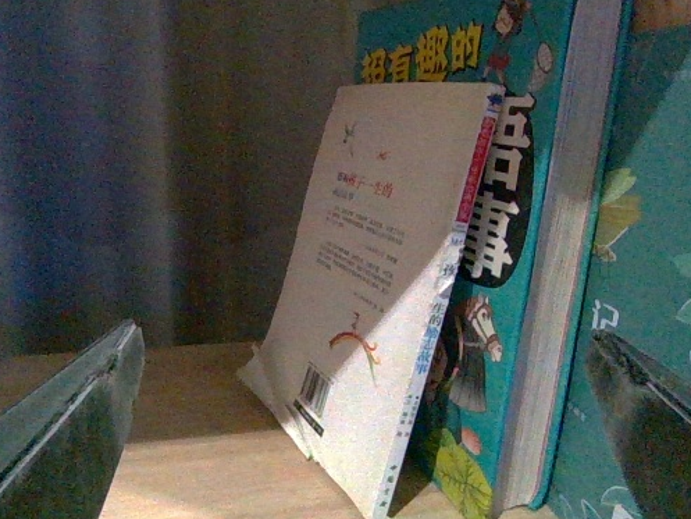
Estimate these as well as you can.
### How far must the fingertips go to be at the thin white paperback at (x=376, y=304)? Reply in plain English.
Distance from the claw tips to the thin white paperback at (x=376, y=304) is estimated at 0.185 m.

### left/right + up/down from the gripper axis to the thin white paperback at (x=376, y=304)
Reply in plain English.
The alignment correction needed for the thin white paperback at (x=376, y=304) in the end effector's frame is 0.023 m to the right and 0.106 m down.

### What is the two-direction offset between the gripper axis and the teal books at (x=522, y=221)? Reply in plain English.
In the tool frame, pointing the fingers straight at the teal books at (x=522, y=221) calls for a shift of 0.080 m to the right and 0.045 m down.

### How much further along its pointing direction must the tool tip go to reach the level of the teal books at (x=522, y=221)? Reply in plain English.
Depth-wise, along the approach, the teal books at (x=522, y=221) lie in front of the fingers by 0.127 m.

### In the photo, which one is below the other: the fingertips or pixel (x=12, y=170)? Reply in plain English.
The fingertips appear below pixel (x=12, y=170) in the photo.

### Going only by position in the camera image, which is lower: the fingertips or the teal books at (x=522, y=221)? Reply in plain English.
The fingertips are lower in the camera image.

